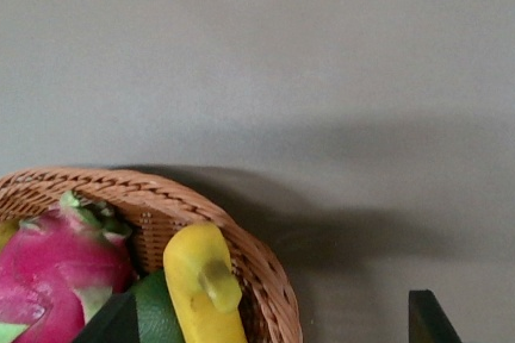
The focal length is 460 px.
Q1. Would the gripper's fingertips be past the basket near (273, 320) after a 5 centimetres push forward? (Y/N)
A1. N

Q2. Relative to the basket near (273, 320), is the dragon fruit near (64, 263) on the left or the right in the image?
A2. Left

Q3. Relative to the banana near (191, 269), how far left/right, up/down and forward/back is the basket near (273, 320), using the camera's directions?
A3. Right: 4.0 centimetres, down: 4.2 centimetres, forward: 3.8 centimetres

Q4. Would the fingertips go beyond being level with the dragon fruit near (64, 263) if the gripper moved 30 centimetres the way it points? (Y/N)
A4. Y

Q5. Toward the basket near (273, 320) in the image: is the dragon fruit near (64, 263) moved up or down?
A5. Down

